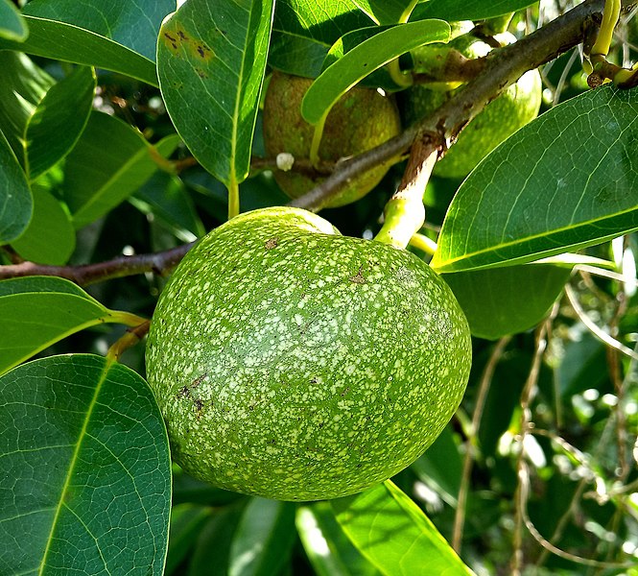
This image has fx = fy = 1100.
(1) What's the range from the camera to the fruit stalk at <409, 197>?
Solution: 34.1 centimetres
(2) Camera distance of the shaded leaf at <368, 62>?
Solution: 33.5 centimetres
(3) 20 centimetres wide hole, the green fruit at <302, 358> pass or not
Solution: yes
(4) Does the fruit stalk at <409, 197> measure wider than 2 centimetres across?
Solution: no
